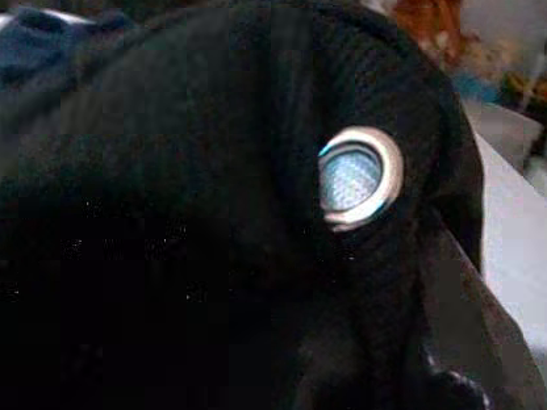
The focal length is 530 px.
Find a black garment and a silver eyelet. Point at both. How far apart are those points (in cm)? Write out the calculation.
Black garment: pixel (78, 216), depth ~ 6.0 cm
Silver eyelet: pixel (360, 163), depth ~ 6.8 cm
Gap across the image ~ 3.3 cm
Depth gap = 6.8 - 6.0 = 0.8 cm
Total distance = sqrt(gap across the image**2 + depth gap**2) = sqrt(3.3**2 + 0.8**2) = 3.4 cm
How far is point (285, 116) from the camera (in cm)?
6.6
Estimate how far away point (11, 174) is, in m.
0.06
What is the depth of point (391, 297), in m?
0.06
